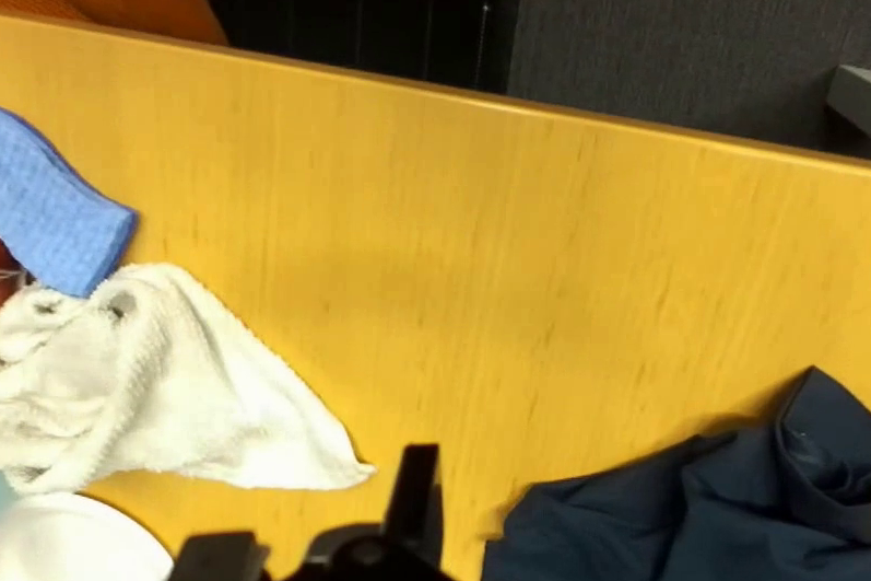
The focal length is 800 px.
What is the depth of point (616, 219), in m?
0.443
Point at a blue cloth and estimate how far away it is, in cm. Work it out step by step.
Location: (3, 175)
Opposite edges: (1, 237), (62, 159)
Span in the image = sqrt((62 - 1)**2 + (237 - 159)**2) = 99 px
Actual span ~ 5.8 cm
Distance from the camera = focal length * actual span / span in the image = 800 * 5.8 / 99 = 46.9 cm
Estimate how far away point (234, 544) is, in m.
0.113
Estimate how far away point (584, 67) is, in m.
1.149
